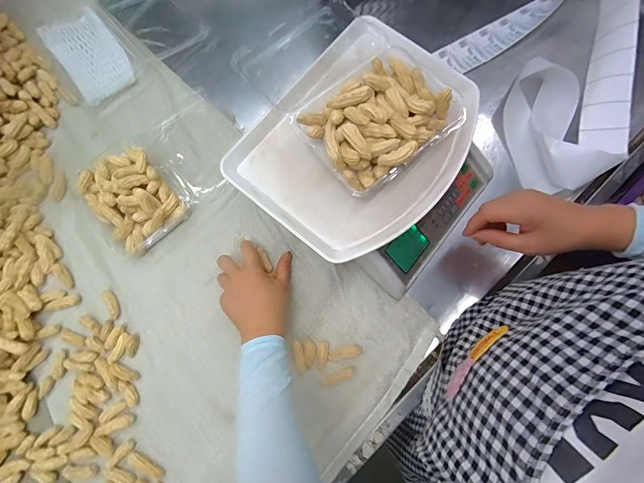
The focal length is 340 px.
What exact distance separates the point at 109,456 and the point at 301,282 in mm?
345

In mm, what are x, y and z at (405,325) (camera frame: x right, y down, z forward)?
(118, 118, 474)

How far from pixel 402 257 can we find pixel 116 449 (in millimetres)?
467

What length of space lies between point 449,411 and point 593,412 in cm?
10.0

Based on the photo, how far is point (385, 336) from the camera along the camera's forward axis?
47.6cm

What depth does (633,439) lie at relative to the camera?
15.9cm

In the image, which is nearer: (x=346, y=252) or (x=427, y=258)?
(x=346, y=252)

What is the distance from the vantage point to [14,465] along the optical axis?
455 mm

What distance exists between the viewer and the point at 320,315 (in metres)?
0.487

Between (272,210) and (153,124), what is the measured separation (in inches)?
12.77

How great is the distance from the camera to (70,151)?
55.6cm

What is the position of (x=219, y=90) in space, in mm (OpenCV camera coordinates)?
(-174, -256, 571)

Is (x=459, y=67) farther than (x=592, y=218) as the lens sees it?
Yes

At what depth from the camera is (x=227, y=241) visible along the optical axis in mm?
516

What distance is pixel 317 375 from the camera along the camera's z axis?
47.5cm

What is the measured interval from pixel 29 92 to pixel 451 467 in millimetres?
765

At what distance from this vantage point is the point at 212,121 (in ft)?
1.814

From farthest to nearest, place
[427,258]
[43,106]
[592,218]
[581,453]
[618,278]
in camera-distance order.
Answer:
[43,106]
[427,258]
[592,218]
[618,278]
[581,453]

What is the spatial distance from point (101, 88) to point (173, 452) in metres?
0.582

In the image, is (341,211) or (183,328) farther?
(183,328)

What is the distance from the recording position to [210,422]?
467mm

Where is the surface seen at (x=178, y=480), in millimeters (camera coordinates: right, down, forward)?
(-194, 323, 454)

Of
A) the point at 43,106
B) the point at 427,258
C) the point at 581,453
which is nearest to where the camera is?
the point at 581,453
